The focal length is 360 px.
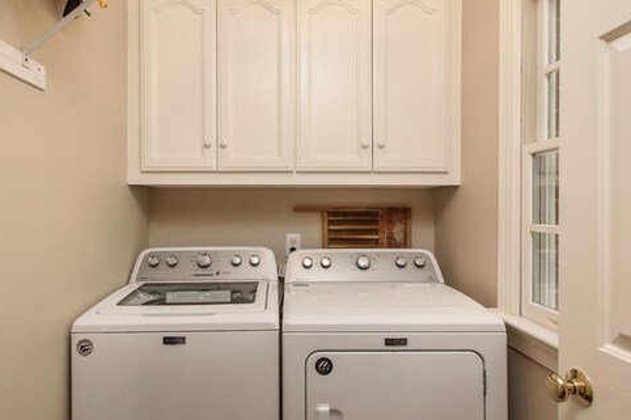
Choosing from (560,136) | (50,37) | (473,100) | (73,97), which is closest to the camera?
(560,136)

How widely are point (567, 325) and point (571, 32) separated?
636mm

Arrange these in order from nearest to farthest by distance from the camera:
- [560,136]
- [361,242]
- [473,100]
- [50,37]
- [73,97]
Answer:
[560,136] → [50,37] → [73,97] → [473,100] → [361,242]

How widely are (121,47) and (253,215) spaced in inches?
39.2

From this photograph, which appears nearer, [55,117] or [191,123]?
[55,117]

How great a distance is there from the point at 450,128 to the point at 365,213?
63 cm

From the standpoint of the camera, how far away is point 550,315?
118 cm

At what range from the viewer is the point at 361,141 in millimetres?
1702

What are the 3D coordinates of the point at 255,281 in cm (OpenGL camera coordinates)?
(-28, -34, -169)

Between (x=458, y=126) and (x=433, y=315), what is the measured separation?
94cm

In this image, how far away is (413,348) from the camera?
3.81 ft

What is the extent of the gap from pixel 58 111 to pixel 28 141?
0.18 meters

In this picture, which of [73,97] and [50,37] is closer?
[50,37]

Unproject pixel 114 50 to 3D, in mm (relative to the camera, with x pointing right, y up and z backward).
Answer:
(-847, 670, -1559)

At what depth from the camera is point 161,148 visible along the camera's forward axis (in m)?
1.70

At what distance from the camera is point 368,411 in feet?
3.78

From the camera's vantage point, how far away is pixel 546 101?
4.24 feet

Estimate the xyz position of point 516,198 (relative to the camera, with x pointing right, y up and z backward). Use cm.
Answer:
(75, 4, -135)

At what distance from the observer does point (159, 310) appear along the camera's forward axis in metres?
1.24

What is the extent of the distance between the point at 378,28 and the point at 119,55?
116 centimetres

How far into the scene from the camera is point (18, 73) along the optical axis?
99 centimetres

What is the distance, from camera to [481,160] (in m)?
1.54
